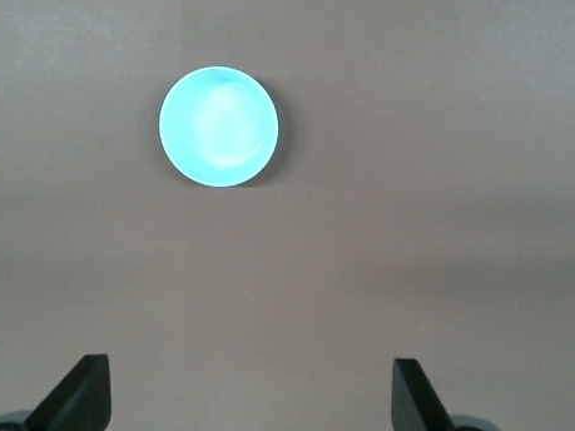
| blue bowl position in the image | (219,125) |
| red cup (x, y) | Not in this picture |
